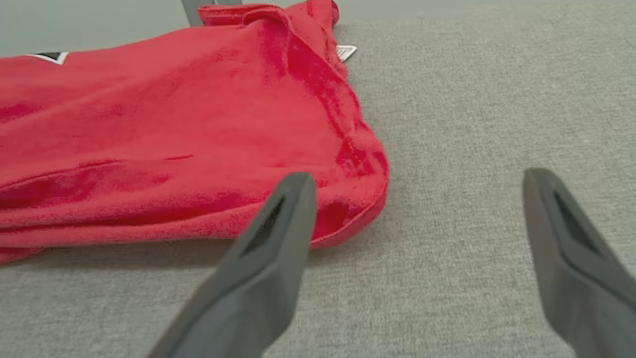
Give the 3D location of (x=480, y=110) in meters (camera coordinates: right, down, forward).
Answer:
(0.084, -0.035, 0.259)

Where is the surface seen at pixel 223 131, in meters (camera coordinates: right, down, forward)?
(-0.041, -0.022, 0.244)

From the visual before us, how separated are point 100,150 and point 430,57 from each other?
7.41 inches

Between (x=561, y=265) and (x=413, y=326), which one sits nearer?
(x=561, y=265)

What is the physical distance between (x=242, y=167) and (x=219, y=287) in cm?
14.2

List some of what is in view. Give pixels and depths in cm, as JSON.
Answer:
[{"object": "garment", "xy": [41, 137], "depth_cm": 23.0}]

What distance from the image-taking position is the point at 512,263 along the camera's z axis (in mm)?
186

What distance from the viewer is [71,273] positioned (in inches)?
8.49

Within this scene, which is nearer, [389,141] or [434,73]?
[389,141]

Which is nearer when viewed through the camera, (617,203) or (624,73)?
(617,203)

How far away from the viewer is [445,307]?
177 millimetres

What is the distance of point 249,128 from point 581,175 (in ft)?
0.49

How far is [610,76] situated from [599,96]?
0.082ft

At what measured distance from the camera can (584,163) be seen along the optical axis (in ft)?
0.72

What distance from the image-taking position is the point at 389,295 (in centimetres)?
18.5

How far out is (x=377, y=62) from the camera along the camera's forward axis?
31.4cm

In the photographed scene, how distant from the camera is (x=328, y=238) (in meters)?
0.19

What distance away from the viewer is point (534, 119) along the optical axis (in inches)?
9.73
